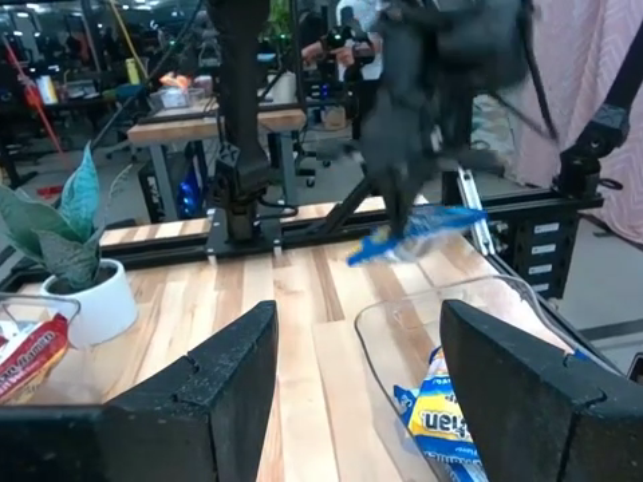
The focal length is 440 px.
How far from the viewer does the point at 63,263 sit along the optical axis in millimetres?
500

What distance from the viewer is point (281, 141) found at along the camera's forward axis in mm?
2167

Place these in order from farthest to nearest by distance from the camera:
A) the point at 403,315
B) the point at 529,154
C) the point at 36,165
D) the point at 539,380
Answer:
the point at 36,165 > the point at 529,154 > the point at 403,315 > the point at 539,380

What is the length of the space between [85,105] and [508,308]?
4024 mm

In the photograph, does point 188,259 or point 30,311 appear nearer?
point 30,311

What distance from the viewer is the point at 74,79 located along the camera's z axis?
3.671m

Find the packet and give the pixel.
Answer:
[414,230]

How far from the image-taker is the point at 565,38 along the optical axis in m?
2.664

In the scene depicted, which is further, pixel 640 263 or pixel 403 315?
pixel 640 263

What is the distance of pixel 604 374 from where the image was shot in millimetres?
66

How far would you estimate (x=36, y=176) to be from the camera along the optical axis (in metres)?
4.243

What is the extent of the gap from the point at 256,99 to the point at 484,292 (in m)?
0.421

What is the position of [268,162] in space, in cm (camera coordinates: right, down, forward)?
(-8.3, -12.3, 68.1)

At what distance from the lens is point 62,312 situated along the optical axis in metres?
0.432

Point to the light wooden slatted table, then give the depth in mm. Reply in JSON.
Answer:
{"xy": [288, 315], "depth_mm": 596}

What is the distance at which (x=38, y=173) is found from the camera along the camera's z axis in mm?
4289

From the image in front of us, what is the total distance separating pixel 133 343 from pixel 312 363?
243 mm

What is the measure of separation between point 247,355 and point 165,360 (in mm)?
504

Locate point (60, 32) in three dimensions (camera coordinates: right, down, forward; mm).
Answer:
(-2221, -1775, 3660)
